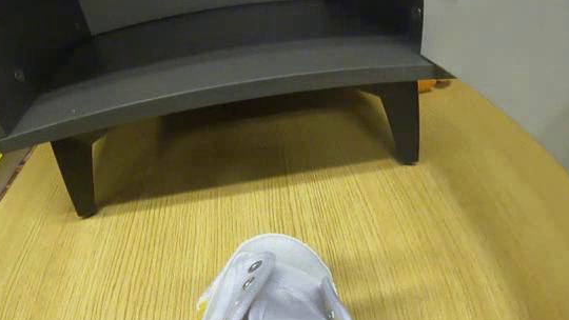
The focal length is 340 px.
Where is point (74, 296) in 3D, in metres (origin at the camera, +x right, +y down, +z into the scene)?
(-0.160, 0.120, 0.211)

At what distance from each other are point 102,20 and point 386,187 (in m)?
0.421

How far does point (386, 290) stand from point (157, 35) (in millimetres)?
357

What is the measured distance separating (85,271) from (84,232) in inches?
2.01

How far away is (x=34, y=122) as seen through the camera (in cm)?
20.5

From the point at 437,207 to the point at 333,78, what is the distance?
0.495 feet

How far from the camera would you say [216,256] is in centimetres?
24.5

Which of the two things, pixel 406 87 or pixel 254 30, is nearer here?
pixel 406 87

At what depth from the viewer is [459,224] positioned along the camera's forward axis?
0.259 metres

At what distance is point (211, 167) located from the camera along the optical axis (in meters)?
0.332

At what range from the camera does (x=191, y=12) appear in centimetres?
42.0

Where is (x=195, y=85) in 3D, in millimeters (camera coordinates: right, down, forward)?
(-57, -58, 221)

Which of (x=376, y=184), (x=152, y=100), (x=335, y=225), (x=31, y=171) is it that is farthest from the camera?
(x=31, y=171)

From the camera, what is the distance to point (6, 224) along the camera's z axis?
0.908 ft

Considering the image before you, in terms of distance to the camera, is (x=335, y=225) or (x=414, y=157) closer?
(x=335, y=225)

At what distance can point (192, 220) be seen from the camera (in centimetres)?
27.6

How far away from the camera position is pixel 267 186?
1.003 feet

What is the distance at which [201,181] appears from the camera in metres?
0.316

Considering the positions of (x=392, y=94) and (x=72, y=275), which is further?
(x=392, y=94)

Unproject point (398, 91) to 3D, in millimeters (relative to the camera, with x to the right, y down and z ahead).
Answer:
(99, -68, 279)

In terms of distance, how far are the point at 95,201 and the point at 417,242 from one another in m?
0.297

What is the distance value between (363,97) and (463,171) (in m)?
0.173

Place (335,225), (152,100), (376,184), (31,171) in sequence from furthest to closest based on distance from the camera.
(31,171) → (376,184) → (335,225) → (152,100)
